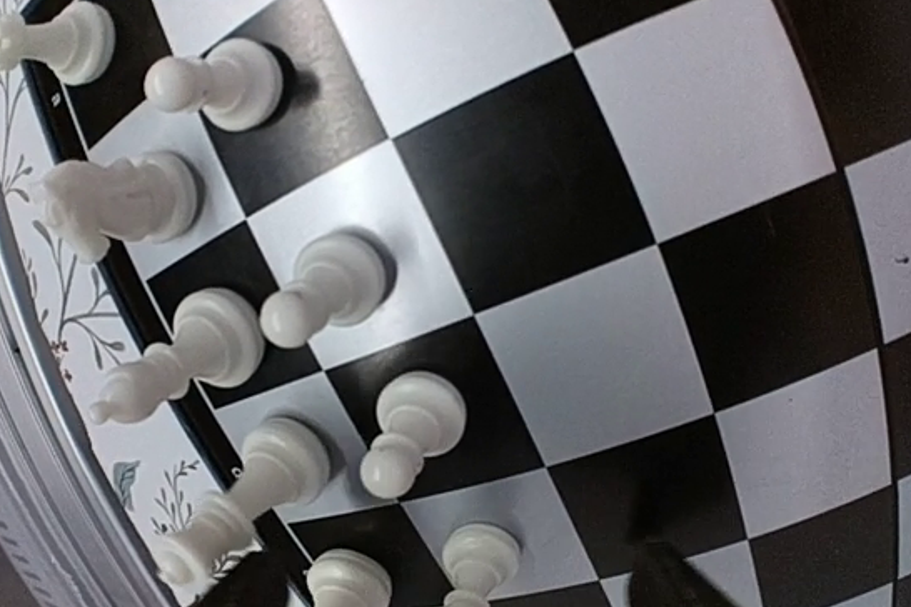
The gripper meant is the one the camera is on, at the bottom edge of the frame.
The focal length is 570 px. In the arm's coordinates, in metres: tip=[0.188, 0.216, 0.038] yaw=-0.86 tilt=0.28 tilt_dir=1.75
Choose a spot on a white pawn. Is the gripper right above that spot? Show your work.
White pawn: pixel (421, 412)
Spot straight below the gripper: (471, 532)
Offset right in the picture ≈ -0.007 m
Offset up in the picture ≈ 0.030 m
Picture right, in the arm's axes = (cos(yaw), sin(yaw)) = (cos(-0.86), sin(-0.86)) = (0.652, -0.758)
Picture up, in the arm's axes = (-sin(yaw), cos(yaw)) = (0.758, 0.652)
Move = offset right * picture right + offset up * picture up = -0.007 * (0.652, -0.758) + 0.030 * (0.758, 0.652) = (0.018, 0.025) m
Target = tip + move = (0.188, 0.216) + (0.018, 0.025) = (0.206, 0.241) m
Length of the move = sqrt(0.018^2 + 0.025^2) = 0.031 m
Lined up (within 0.02 m)? 0.031 >= 0.02, so no
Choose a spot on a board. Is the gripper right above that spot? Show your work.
Board: pixel (651, 140)
Spot straight below the gripper: (471, 532)
Offset right in the picture ≈ 0.028 m
Offset up in the picture ≈ 0.074 m
Picture right, in the arm's axes = (cos(yaw), sin(yaw)) = (cos(-0.86), sin(-0.86)) = (0.652, -0.758)
Picture up, in the arm's axes = (-sin(yaw), cos(yaw)) = (0.758, 0.652)
Move = offset right * picture right + offset up * picture up = 0.028 * (0.652, -0.758) + 0.074 * (0.758, 0.652) = (0.074, 0.027) m
Target = tip + move = (0.188, 0.216) + (0.074, 0.027) = (0.262, 0.243) m
Length of the move = sqrt(0.074^2 + 0.027^2) = 0.079 m
Lined up (within 0.02 m)? 0.079 >= 0.02, so no
